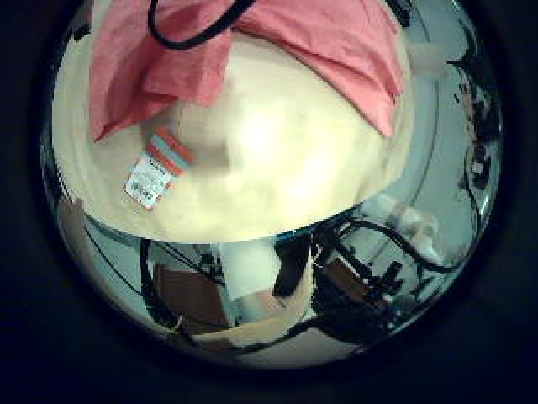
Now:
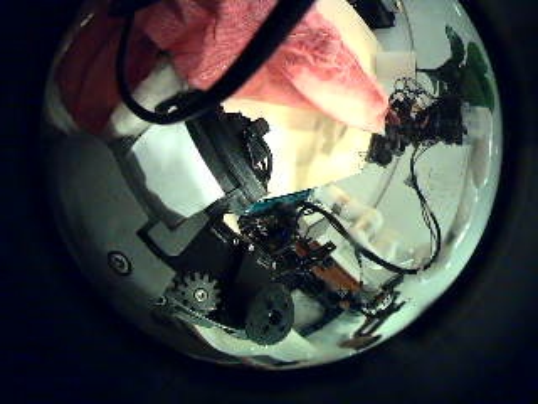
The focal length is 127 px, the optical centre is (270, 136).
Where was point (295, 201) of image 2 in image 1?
[339, 219]
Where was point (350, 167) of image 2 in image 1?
[396, 171]
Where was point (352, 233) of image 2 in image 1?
[413, 245]
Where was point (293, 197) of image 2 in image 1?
[341, 214]
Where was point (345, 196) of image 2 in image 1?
[399, 205]
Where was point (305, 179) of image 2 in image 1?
[365, 187]
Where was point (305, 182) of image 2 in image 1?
[364, 192]
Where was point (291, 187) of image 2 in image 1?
[351, 200]
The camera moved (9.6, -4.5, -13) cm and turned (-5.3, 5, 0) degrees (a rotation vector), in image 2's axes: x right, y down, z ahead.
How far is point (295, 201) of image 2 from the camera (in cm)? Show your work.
Match in image 1: (339, 219)
Lens distortion: too large to triangulate
Depth ≈ 50.5 cm
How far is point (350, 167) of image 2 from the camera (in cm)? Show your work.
Match in image 1: (396, 171)
Lens distortion: too large to triangulate
Depth ≈ 57.5 cm
